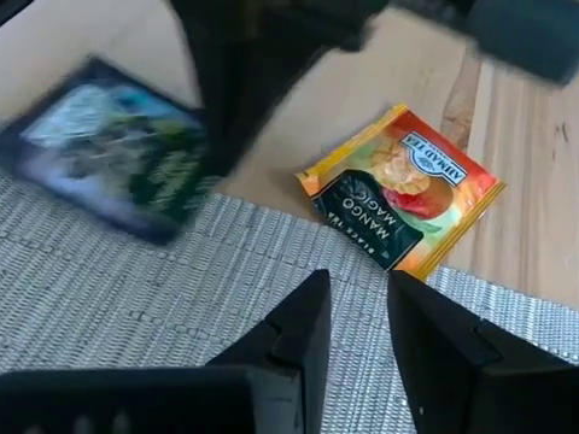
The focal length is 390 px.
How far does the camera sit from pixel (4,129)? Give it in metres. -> About 0.162 m.
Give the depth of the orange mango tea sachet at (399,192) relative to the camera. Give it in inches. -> Maybe 6.4 in.
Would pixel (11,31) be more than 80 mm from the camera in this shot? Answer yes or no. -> yes
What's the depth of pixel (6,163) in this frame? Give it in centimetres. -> Roughly 15.6 cm from the viewpoint.
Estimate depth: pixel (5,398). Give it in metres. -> Approximately 0.037 m.
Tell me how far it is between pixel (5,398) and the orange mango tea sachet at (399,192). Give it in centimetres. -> Roughly 14.6 cm in a straight line.
